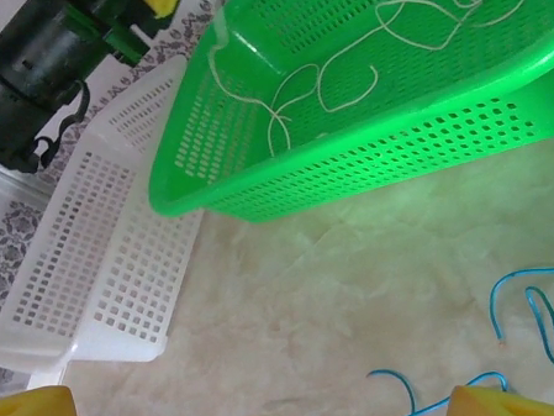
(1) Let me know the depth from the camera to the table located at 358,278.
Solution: The camera is 34.5 cm from the table located at 358,278.
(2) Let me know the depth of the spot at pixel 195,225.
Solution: The camera is 52.0 cm from the spot at pixel 195,225.
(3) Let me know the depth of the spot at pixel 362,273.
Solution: The camera is 34.5 cm from the spot at pixel 362,273.
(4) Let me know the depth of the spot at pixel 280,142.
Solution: The camera is 48.9 cm from the spot at pixel 280,142.
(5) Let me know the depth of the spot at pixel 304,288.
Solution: The camera is 37.8 cm from the spot at pixel 304,288.
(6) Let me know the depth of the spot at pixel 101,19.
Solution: The camera is 29.4 cm from the spot at pixel 101,19.
